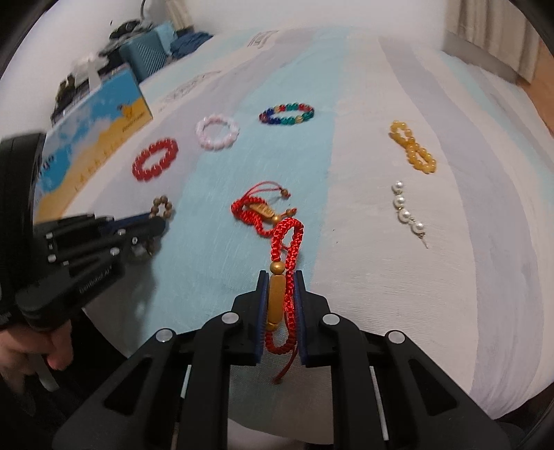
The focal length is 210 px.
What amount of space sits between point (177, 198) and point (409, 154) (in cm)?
25.8

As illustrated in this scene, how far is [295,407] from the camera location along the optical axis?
0.335 feet

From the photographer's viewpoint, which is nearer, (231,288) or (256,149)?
(231,288)

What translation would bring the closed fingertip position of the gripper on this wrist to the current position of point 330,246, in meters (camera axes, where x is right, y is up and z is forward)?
(0.035, 0.021, 0.031)

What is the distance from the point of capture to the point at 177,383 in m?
0.05

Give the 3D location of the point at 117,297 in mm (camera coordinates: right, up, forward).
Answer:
(-158, -68, 150)

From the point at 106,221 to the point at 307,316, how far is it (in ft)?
0.59

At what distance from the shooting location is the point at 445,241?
14.8 cm

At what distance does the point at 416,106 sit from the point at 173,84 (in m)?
0.64

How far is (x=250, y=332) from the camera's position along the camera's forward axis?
7.3 cm

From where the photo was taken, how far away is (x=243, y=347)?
66 millimetres

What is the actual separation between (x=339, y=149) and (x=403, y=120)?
137 millimetres

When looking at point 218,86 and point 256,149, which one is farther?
point 218,86

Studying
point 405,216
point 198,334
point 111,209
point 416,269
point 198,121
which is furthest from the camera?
point 198,121

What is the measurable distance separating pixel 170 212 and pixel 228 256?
8.3cm

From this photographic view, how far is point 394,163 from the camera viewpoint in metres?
0.20

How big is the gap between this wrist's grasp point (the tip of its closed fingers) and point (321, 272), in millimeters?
34

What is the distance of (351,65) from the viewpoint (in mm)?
422

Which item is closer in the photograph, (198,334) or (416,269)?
(198,334)

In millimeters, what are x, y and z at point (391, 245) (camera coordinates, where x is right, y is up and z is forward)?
(86, -15, 154)

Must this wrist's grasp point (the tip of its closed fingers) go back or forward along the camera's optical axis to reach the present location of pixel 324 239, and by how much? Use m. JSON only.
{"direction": "forward", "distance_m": 0.034}

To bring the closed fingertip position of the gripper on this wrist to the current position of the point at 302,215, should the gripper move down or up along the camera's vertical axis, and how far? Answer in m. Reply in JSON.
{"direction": "up", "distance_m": 0.046}

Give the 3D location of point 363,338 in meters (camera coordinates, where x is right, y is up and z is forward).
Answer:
(0.029, -0.041, 0.066)

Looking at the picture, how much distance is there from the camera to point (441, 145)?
0.702 feet

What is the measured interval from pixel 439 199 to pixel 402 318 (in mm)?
126

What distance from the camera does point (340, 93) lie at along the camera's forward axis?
0.30m

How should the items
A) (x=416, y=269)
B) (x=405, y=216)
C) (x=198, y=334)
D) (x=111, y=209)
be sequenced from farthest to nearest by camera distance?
(x=111, y=209), (x=405, y=216), (x=416, y=269), (x=198, y=334)
